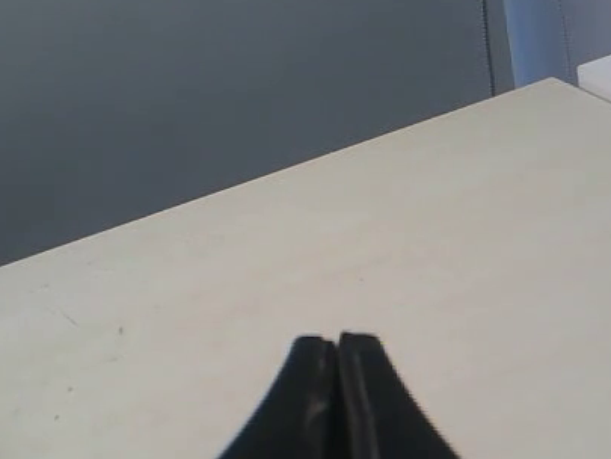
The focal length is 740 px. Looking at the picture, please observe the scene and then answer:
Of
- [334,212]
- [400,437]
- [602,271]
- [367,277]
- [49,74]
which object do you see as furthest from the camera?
[49,74]

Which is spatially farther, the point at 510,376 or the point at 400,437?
the point at 510,376

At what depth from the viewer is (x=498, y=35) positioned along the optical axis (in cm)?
97.2

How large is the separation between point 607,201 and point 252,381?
26.5cm

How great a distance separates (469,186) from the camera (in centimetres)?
56.3

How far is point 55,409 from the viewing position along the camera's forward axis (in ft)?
1.56

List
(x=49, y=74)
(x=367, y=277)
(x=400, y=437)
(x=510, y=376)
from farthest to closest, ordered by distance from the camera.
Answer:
(x=49, y=74)
(x=367, y=277)
(x=510, y=376)
(x=400, y=437)

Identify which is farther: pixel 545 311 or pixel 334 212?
pixel 334 212

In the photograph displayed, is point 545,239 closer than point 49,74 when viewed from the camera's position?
Yes

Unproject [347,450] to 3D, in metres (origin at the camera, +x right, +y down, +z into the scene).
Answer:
(0.005, 0.026, 0.091)

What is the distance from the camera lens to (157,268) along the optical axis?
23.24 inches

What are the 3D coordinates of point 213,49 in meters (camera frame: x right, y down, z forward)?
(-0.110, -0.216, 0.888)

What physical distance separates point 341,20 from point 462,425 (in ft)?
2.13

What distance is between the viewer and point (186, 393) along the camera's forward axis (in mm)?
452

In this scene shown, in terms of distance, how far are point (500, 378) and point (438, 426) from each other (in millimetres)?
44

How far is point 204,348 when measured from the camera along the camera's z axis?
485 millimetres

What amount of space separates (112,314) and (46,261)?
5.37 inches

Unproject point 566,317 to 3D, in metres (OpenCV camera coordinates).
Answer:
(0.147, 0.050, 0.416)

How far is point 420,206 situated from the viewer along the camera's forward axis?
559 millimetres

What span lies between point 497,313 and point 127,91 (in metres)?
0.59

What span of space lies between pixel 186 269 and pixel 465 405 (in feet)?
0.87

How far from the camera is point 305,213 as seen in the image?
1.962 feet

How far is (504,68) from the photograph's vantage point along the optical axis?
996 millimetres
